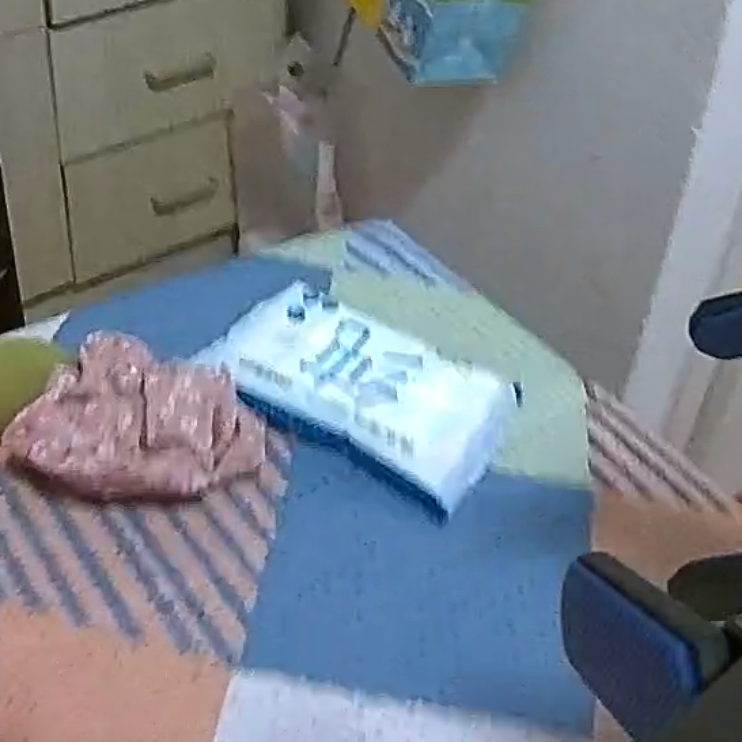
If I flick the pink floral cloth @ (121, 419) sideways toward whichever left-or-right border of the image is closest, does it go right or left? Left.
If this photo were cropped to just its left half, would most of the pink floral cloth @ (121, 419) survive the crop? Yes.
